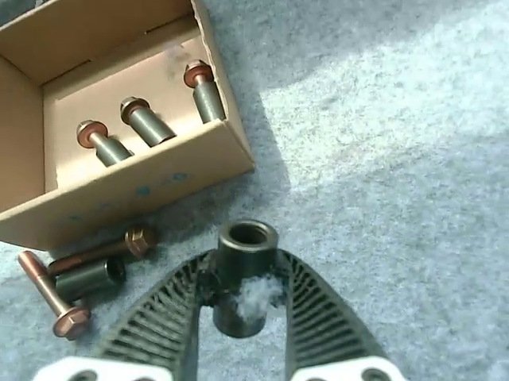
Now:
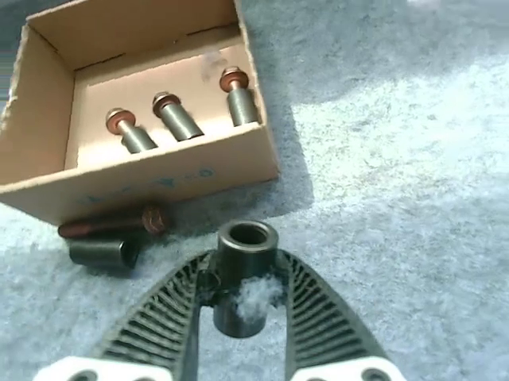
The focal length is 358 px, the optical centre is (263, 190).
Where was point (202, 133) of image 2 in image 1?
[174, 135]
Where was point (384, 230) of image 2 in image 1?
[362, 206]
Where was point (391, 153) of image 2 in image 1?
[361, 127]
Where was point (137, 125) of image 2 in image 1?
[109, 135]
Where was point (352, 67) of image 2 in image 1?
[316, 44]
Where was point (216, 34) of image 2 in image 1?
[175, 28]
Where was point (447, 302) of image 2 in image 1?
[430, 267]
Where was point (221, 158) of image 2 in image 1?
[191, 159]
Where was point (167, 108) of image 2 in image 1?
[135, 113]
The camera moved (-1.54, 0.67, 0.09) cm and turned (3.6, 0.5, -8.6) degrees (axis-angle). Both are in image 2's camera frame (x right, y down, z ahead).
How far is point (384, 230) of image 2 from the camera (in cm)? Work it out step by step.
Same point in image 1: (362, 206)
Lens distortion: small
With the camera's turn undone = (362, 206) rotated by (-3.6, -0.5, 8.6) degrees = (354, 243)
Parallax in x = 354 - 384 = -30 px
Pixels from centre = 354 - 263 = 91 px
Depth = (focal length × move right - pixels from centre × move ahead) / parallax = (358 × (-1.54) - 91 × 0.09) / (-30) = (-551.32 - 8.19) / (-30) = -559.51 / (-30) = 18.7 cm
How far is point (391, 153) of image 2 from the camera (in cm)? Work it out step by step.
Same point in image 1: (361, 127)
Lens distortion: small
With the camera's turn undone = (361, 127) rotated by (-3.6, -0.5, 8.6) degrees = (363, 165)
Parallax in x = 363 - 391 = -28 px
Pixels from centre = 363 - 263 = 100 px
Depth = (focal length × move right - pixels from centre × move ahead) / parallax = (358 × (-1.54) - 100 × 0.09) / (-28) = (-551.32 - 9) / (-28) = -560.32 / (-28) = 20.0 cm
